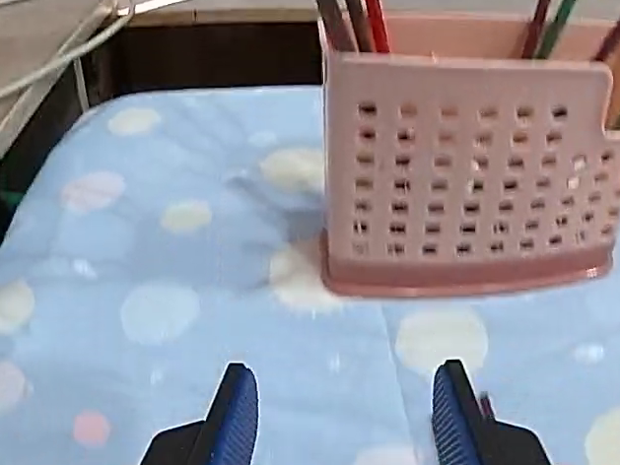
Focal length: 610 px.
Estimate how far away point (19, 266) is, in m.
0.354
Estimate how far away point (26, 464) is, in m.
0.250
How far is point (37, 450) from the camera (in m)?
0.257
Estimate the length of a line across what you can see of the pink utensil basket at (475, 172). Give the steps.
True size ≈ 15.8 cm
Edge pixels: (489, 293), (490, 18)
Apparent size = sqrt((490 - 489)^2 + (293 - 18)^2) = 275 px
